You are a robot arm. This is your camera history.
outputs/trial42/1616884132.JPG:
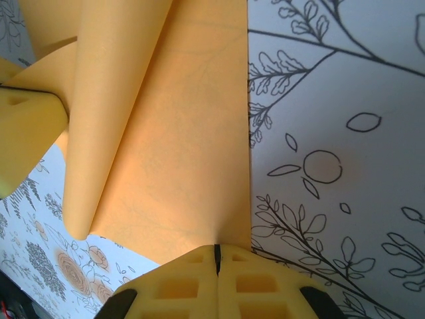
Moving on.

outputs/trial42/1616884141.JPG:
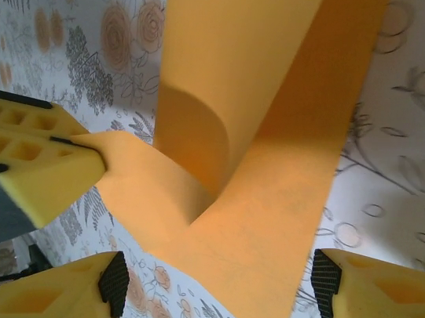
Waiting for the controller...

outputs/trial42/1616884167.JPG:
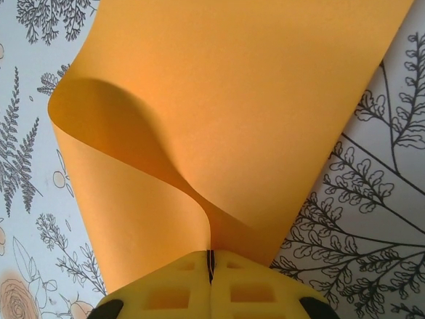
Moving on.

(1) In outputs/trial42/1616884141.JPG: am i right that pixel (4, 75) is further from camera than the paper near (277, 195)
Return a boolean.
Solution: true
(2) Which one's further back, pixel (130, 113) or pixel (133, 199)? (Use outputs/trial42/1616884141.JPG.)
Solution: pixel (130, 113)
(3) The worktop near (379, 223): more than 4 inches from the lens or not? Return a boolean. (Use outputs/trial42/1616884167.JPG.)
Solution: false
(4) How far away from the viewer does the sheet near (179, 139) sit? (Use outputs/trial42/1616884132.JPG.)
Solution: ~3.3 inches
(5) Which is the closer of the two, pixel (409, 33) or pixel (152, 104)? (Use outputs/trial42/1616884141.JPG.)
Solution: pixel (409, 33)
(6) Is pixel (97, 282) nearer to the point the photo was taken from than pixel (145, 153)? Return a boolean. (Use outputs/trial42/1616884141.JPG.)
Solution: true
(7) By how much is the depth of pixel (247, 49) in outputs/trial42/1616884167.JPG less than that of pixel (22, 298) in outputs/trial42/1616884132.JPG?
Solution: 9.5 inches
